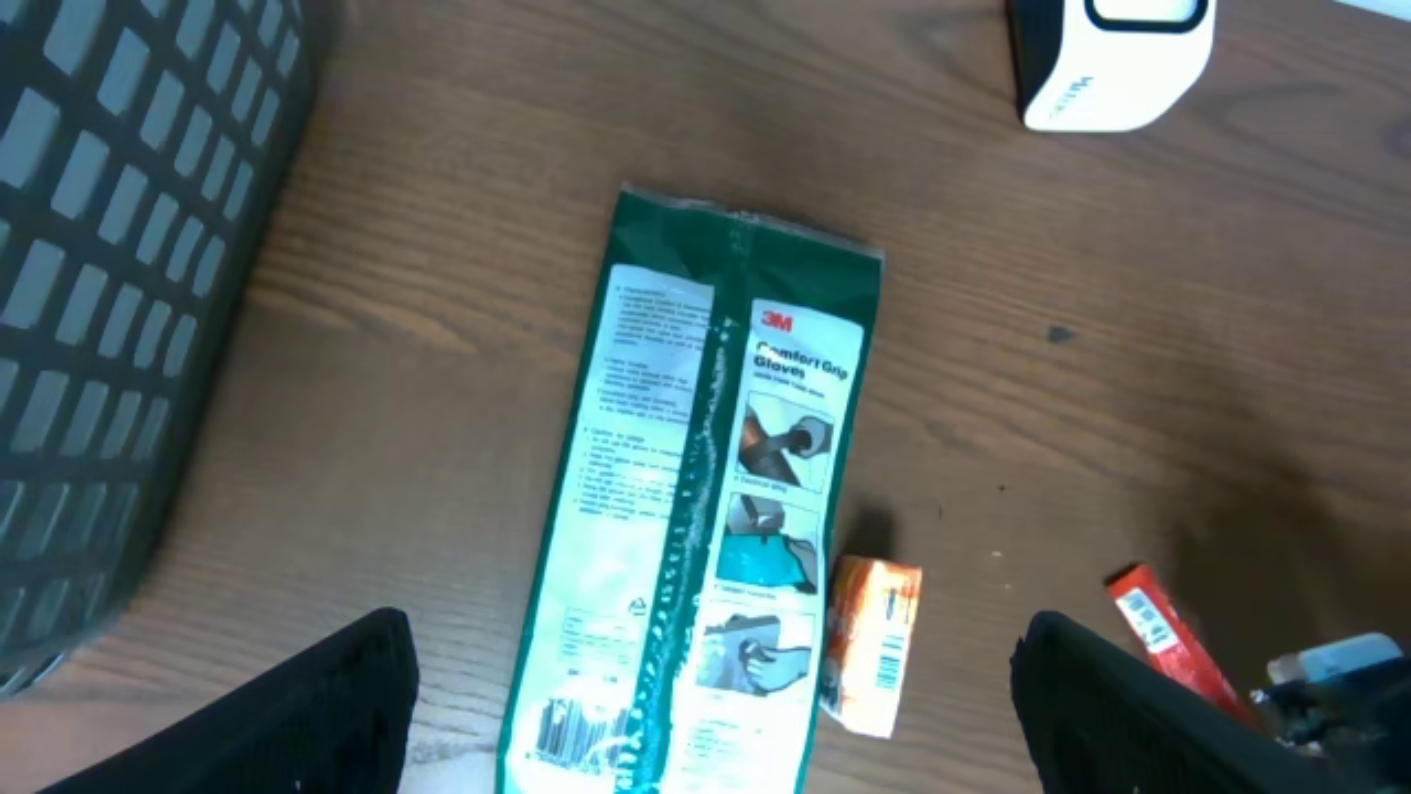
**Question:** What distance is the small orange box from the camera at?
1) 22.6 centimeters
2) 32.3 centimeters
**Answer:** 2

**Question:** What's the biggest dimension of the small orange box?
1) 7.5 centimeters
2) 10.6 centimeters
**Answer:** 1

**Question:** Quick check: width of the small orange box?
1) 5.1 centimeters
2) 3.5 centimeters
**Answer:** 2

**Question:** How far into the scene is the green glove package, counting from the camera?
1) 31.1 centimeters
2) 137.8 centimeters
3) 290.1 centimeters
4) 65.4 centimeters
**Answer:** 1

